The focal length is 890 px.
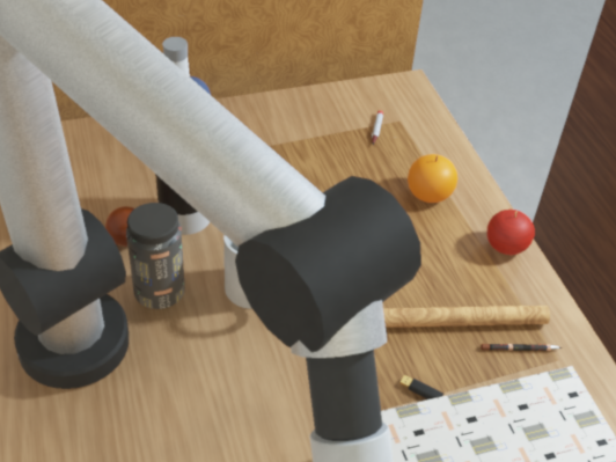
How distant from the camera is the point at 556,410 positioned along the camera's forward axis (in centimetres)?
104.0

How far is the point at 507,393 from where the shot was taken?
1053mm

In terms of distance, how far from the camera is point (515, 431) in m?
1.018

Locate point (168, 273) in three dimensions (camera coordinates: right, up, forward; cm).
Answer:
(-17.8, -5.4, 113.6)

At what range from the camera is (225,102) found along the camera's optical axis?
58.99 inches

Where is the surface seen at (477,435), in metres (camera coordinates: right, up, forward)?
(0.190, -0.229, 1.011)

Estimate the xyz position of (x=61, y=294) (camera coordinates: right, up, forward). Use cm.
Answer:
(-27.2, -7.0, 98.7)

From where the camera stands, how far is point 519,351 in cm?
116.9

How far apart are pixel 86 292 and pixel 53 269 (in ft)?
0.163

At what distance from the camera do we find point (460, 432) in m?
1.013

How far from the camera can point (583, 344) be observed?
1.184 meters

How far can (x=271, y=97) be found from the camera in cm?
151.4

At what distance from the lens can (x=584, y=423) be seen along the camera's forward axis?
3.381 ft
